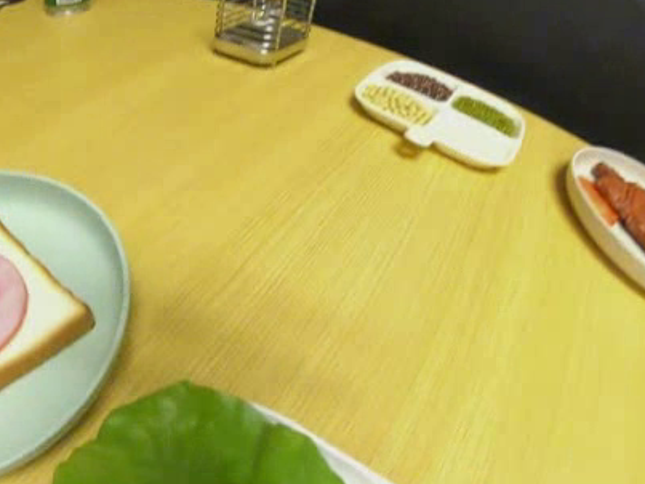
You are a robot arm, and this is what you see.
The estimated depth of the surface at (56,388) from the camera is 20.7 cm.
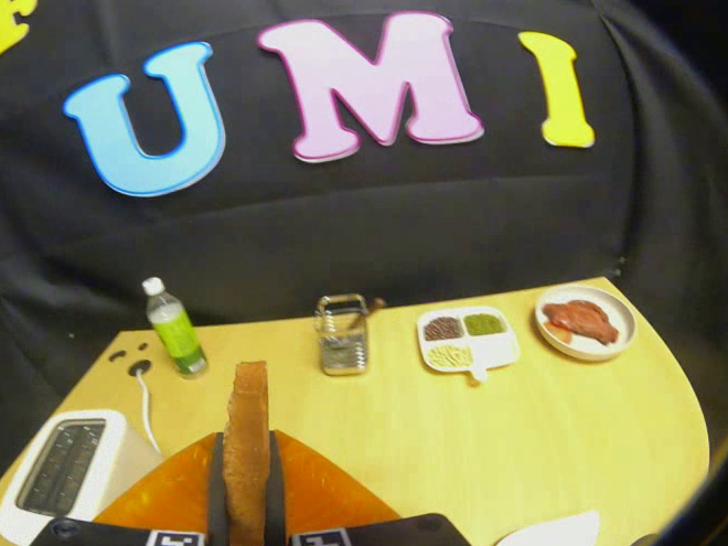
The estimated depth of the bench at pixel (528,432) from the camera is 38.5 cm.
